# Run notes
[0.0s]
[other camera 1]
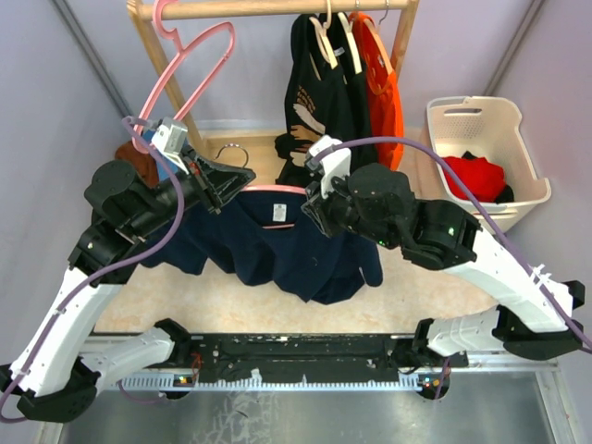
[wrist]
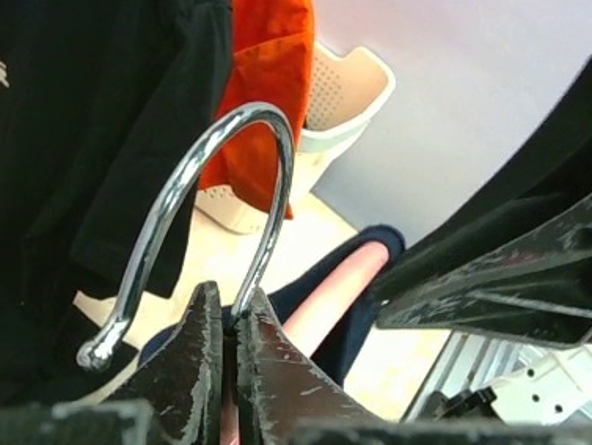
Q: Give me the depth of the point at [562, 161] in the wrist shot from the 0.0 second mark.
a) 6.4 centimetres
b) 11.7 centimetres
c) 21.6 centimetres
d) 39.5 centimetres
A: c) 21.6 centimetres
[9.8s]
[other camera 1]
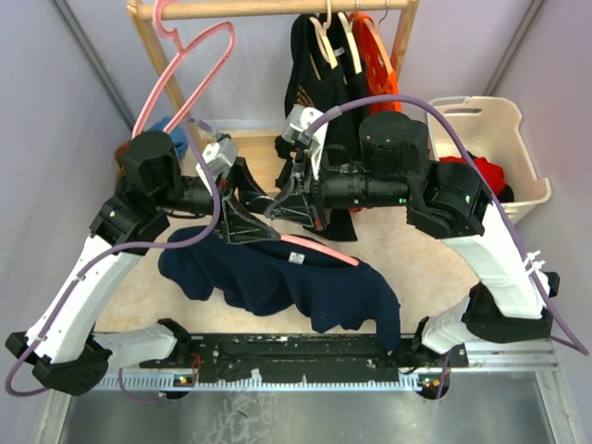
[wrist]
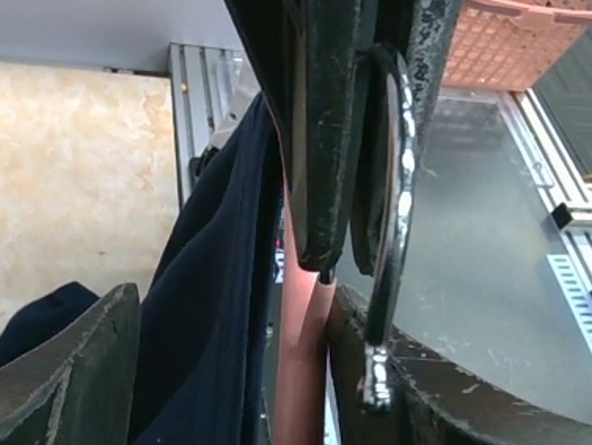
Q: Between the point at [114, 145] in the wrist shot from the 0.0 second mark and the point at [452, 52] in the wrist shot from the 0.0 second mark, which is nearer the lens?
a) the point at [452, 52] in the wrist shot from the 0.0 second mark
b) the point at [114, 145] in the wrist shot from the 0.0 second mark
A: b) the point at [114, 145] in the wrist shot from the 0.0 second mark
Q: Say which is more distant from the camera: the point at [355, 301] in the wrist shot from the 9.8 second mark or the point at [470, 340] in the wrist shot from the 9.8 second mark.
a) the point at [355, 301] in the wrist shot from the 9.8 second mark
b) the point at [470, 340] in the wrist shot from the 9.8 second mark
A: b) the point at [470, 340] in the wrist shot from the 9.8 second mark
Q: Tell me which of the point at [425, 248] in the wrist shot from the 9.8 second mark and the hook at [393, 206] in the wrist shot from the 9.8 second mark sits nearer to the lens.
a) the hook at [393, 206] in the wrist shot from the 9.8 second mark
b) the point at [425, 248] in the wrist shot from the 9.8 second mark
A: a) the hook at [393, 206] in the wrist shot from the 9.8 second mark
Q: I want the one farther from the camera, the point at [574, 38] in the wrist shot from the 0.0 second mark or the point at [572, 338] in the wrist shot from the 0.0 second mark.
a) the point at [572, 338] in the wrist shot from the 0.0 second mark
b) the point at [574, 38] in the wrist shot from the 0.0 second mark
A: b) the point at [574, 38] in the wrist shot from the 0.0 second mark
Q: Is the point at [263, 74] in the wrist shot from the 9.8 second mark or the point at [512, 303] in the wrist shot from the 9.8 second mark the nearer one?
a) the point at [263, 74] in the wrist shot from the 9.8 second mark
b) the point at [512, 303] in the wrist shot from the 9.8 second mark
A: a) the point at [263, 74] in the wrist shot from the 9.8 second mark
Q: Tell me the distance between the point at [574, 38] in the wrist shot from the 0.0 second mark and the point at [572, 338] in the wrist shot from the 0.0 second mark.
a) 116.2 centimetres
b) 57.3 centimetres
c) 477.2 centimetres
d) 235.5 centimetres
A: b) 57.3 centimetres
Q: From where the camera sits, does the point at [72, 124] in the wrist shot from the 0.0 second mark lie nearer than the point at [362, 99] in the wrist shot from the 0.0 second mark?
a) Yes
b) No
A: a) Yes
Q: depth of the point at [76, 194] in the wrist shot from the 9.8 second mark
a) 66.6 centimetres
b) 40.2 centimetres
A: a) 66.6 centimetres
